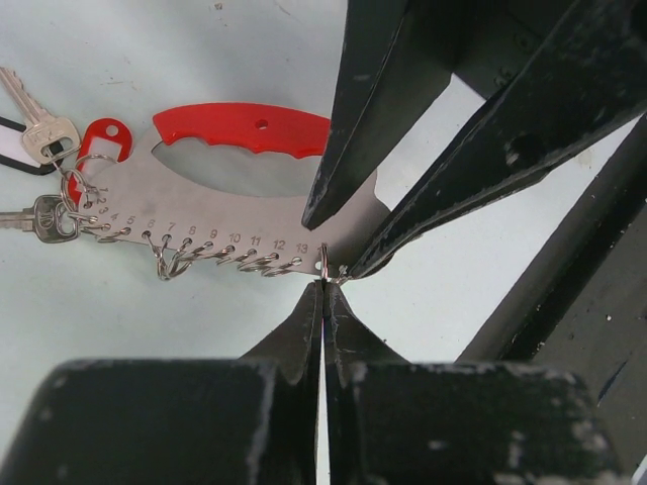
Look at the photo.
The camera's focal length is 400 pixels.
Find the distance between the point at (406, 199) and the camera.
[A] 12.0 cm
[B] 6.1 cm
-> A
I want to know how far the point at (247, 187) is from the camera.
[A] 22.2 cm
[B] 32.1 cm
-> A
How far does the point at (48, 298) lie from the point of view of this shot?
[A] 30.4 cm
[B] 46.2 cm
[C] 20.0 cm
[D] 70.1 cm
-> C
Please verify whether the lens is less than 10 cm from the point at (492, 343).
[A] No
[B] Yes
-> A
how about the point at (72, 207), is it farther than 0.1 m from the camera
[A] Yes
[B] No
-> A
